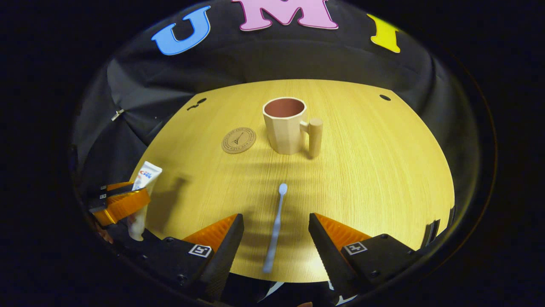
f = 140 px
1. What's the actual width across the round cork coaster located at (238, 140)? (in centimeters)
Roughly 9.0 centimeters.
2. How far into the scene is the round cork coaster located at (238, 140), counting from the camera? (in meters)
Looks like 0.329 meters.
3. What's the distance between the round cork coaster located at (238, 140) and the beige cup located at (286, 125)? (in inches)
I'd say 6.1 inches.
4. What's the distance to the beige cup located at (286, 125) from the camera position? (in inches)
It's about 8.5 inches away.
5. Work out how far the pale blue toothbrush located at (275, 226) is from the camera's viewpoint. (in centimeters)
Estimated at 19.6 centimeters.
